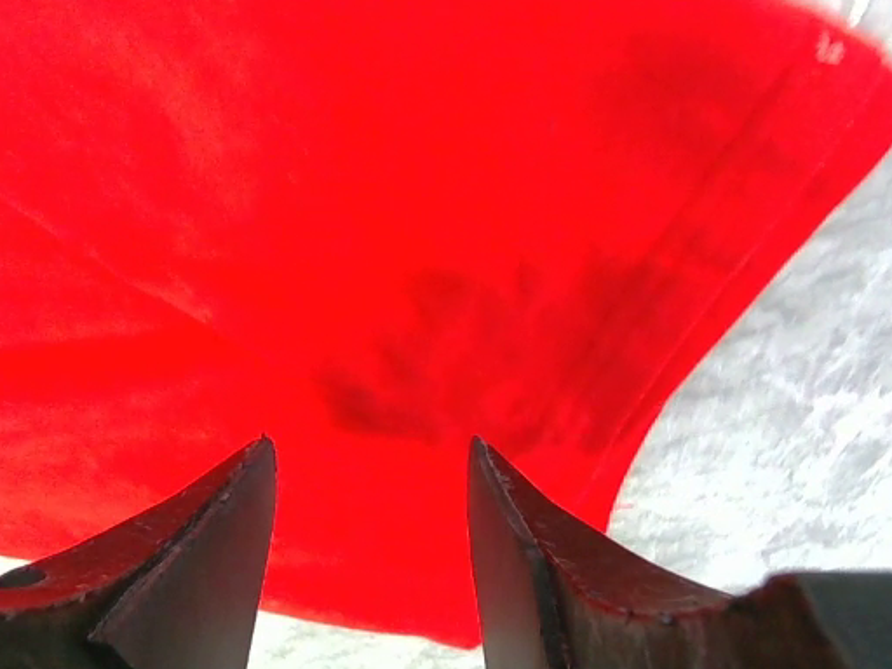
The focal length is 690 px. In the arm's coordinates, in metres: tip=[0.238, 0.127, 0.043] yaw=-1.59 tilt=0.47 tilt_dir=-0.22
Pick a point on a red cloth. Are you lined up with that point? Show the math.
Red cloth: at (373, 213)
Where the gripper would land: (363, 410)
Error right in the picture ~ 0.003 m
Error up in the picture ~ 0.048 m
Picture right, in the arm's axes = (cos(yaw), sin(yaw)) = (cos(-1.59), sin(-1.59)) = (-0.019, -1.000)
Picture up, in the arm's axes = (-sin(yaw), cos(yaw)) = (1.000, -0.019)
Move = error right * picture right + error up * picture up = 0.003 * (-0.019, -1.000) + 0.048 * (1.000, -0.019) = (0.048, -0.004) m
Goal = tip + move = (0.238, 0.127) + (0.048, -0.004) = (0.286, 0.123) m
Length of the move = sqrt(0.048**2 + (-0.004)**2) = 0.048 m
Lined up (within 0.02 m)? 0.048 >= 0.02, so no
